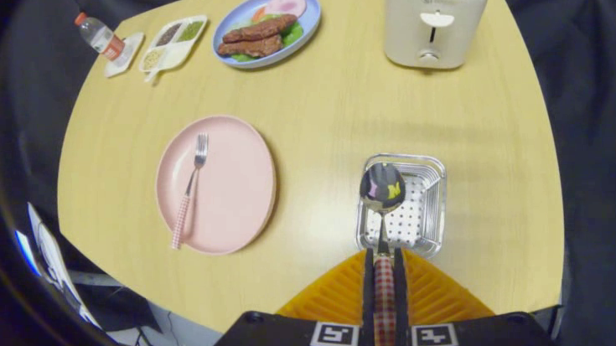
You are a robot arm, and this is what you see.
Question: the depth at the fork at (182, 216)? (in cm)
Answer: 36.0 centimeters

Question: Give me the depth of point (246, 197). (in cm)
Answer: 36.4 centimeters

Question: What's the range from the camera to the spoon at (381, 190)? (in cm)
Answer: 17.6 centimeters

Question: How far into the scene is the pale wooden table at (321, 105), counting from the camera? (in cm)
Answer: 37.6 centimeters

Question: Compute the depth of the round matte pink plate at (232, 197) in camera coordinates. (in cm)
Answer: 37.2 centimeters

